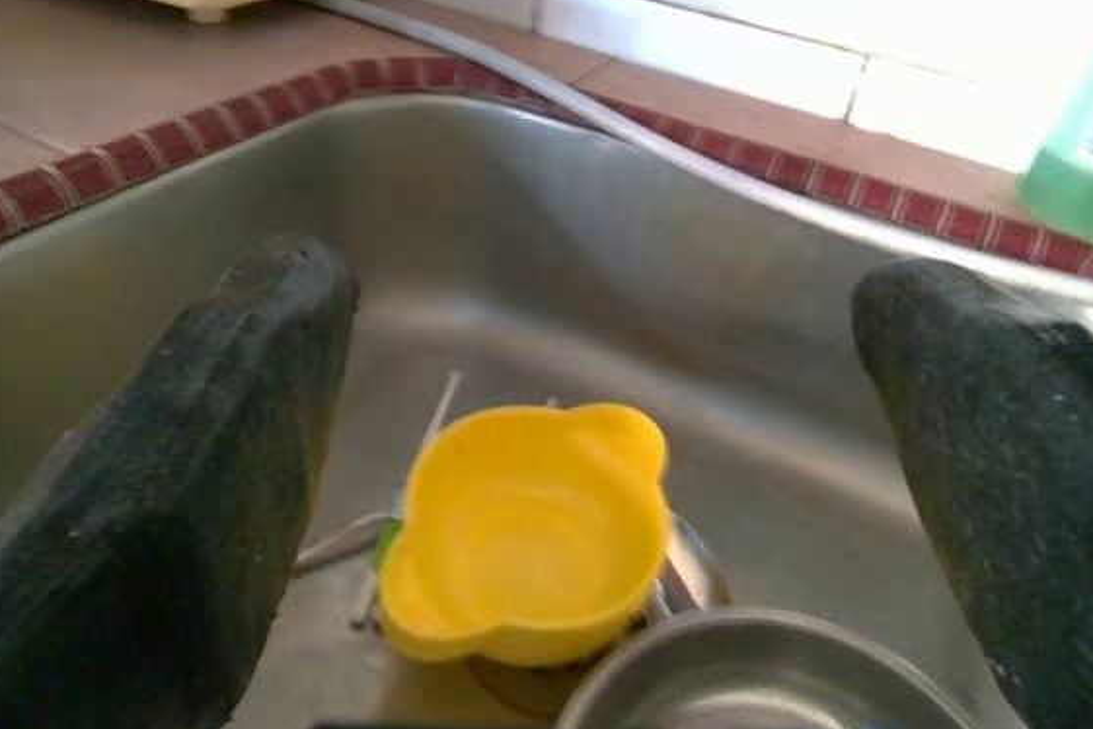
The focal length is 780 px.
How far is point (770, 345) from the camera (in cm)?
38.0
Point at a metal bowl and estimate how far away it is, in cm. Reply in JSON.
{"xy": [762, 677], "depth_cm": 29.3}
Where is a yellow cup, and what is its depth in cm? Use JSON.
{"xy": [523, 550], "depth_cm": 30.7}
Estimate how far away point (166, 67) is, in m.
0.37
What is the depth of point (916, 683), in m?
0.28
